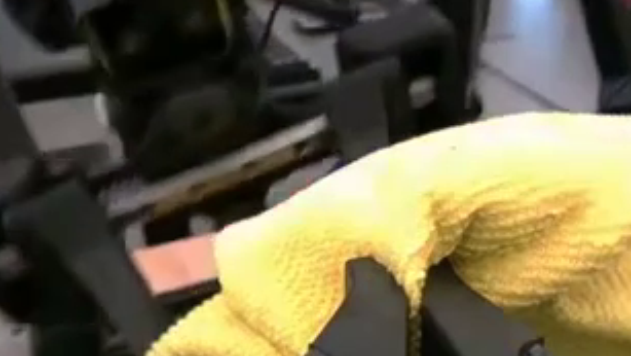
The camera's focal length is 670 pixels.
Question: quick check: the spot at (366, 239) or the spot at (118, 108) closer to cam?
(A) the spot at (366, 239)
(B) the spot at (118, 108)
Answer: A

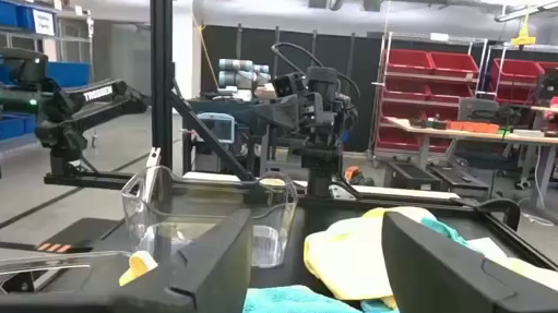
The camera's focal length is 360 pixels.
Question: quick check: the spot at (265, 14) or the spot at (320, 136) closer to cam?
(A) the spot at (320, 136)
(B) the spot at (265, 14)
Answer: A

